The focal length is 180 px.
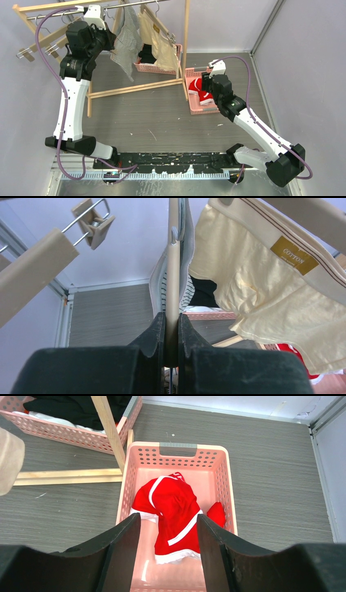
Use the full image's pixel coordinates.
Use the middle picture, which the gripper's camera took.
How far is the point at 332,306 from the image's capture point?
23.7 cm

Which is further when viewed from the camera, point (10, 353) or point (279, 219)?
point (10, 353)

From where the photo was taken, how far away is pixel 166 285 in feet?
0.45

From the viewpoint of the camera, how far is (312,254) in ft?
0.68

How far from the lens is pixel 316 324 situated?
27.5 centimetres

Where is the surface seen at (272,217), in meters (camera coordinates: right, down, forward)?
(0.116, -0.093, 0.203)

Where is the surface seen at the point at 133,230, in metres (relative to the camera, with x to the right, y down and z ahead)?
(-0.116, -0.197, 0.521)

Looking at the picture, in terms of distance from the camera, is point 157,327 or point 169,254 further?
point 169,254

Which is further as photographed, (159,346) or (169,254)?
(169,254)

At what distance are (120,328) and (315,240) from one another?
56.5 cm

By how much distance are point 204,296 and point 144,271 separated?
9.95 inches

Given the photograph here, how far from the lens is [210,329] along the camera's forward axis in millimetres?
616

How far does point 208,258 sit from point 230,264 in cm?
3.6

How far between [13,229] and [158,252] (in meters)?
0.40

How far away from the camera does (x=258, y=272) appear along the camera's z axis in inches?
10.84

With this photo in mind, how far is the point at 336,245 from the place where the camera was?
0.18 meters

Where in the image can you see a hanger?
(173, 279)

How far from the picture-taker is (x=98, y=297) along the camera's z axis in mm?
666
